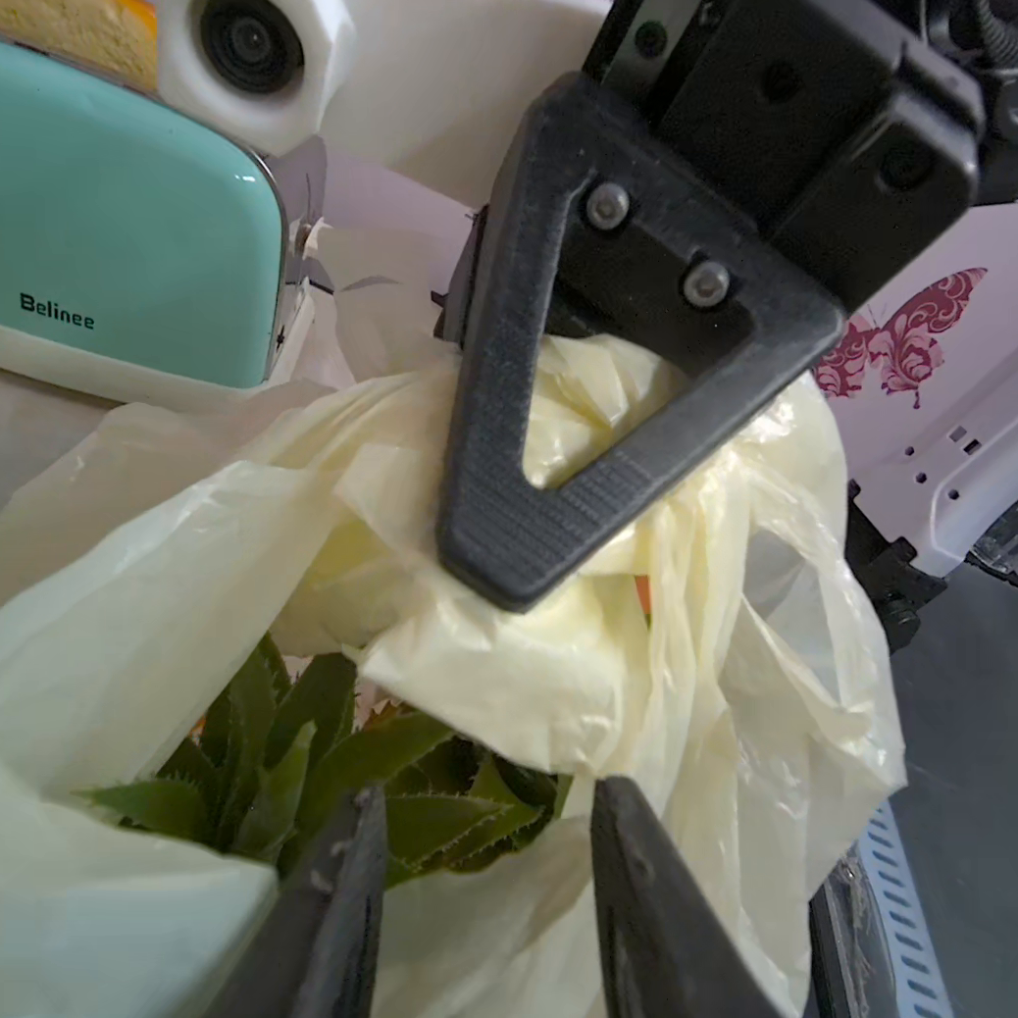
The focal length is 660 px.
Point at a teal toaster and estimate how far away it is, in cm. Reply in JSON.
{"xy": [78, 241], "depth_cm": 39.2}
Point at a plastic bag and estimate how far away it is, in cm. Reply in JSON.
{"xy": [13, 928], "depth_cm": 6.3}
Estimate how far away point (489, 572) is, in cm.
8.6
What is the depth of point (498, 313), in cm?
9.9
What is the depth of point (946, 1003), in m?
0.361
